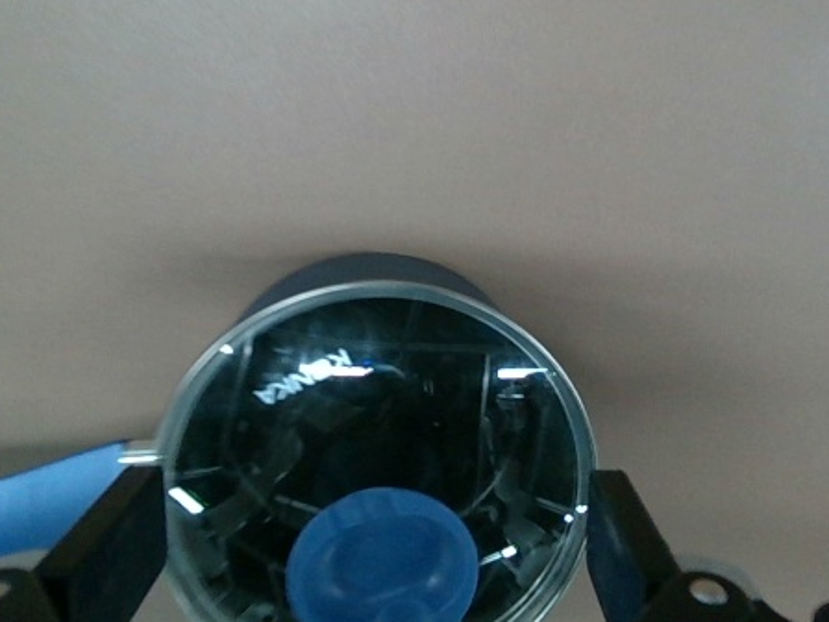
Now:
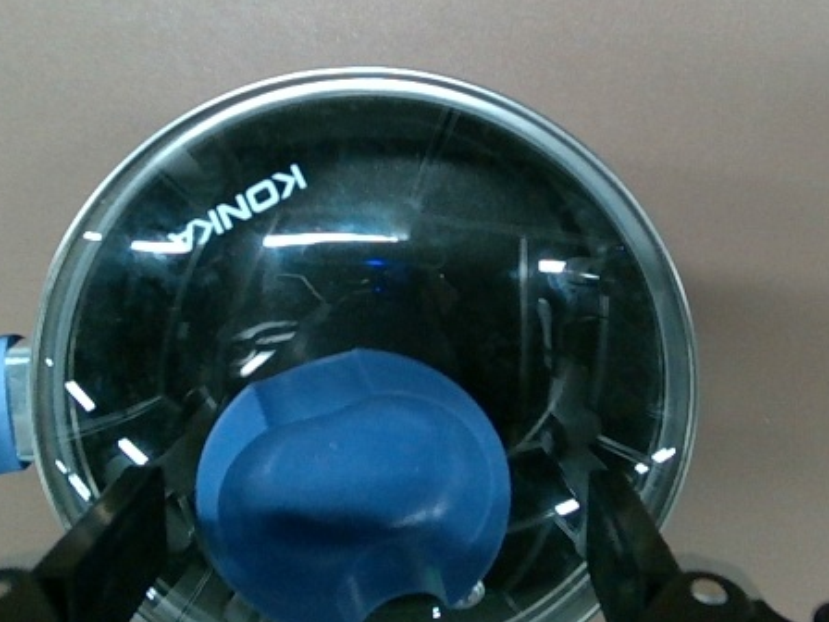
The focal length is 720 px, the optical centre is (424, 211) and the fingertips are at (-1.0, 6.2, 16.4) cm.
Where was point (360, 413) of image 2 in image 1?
[389, 525]
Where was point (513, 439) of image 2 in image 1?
[467, 505]
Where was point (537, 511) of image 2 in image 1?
[488, 553]
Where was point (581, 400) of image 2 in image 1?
[517, 484]
